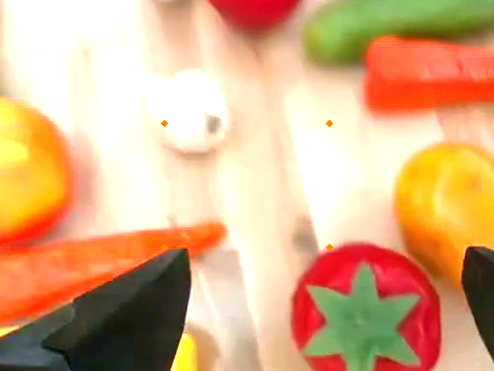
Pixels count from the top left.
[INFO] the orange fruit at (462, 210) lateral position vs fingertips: right by 0.070 meters
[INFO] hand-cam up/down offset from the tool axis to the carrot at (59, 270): down by 0.056 meters
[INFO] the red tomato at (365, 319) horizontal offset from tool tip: right by 0.021 meters
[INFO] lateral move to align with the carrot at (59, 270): left by 0.127 meters
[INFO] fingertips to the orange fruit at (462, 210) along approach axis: 0.085 meters
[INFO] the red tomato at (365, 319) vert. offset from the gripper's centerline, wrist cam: down by 0.049 meters
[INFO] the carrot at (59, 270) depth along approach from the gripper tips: 0.096 meters
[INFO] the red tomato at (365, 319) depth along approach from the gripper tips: 0.047 meters
